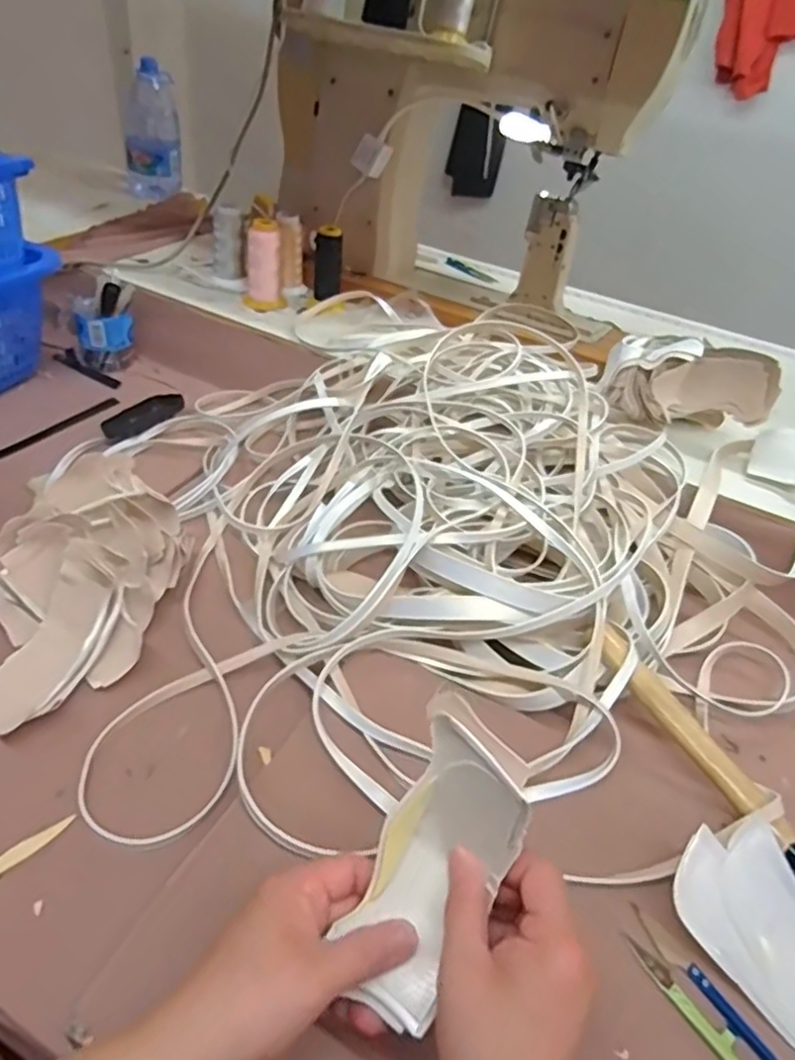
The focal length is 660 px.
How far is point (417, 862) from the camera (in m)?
0.316
